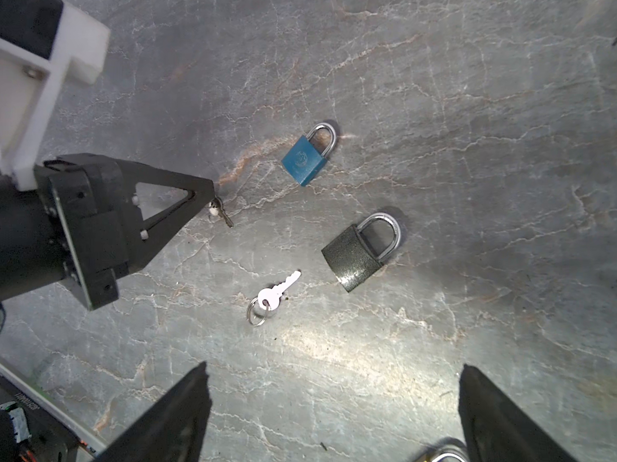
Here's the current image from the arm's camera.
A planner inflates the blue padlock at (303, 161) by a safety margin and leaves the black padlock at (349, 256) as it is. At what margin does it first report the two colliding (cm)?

4.3 cm

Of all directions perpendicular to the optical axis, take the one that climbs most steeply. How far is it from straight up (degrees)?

63°

